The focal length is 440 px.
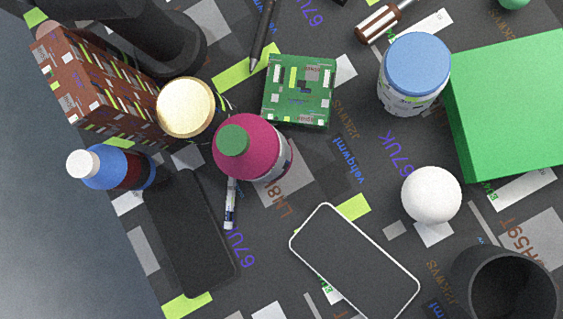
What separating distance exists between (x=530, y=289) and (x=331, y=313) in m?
0.23

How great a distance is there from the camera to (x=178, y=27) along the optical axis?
0.55m

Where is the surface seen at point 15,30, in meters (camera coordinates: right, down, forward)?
(-0.768, -0.373, 1.302)

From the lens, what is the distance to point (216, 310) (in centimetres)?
55.9

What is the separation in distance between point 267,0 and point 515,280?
45.8 centimetres

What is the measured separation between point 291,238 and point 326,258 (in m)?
0.05

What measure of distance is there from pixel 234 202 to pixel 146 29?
22.8 cm

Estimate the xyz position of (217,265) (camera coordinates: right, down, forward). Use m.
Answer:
(-0.079, 0.131, 0.555)

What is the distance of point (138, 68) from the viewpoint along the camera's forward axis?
0.59 metres

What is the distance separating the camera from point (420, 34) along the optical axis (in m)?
0.43

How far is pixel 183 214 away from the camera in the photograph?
0.57m

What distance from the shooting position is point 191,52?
55.8cm

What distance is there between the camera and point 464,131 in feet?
1.55

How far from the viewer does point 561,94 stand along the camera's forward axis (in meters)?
0.46

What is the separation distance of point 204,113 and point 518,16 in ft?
1.32

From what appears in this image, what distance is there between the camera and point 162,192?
0.58 m

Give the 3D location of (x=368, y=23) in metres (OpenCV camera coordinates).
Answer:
(0.107, -0.168, 0.531)
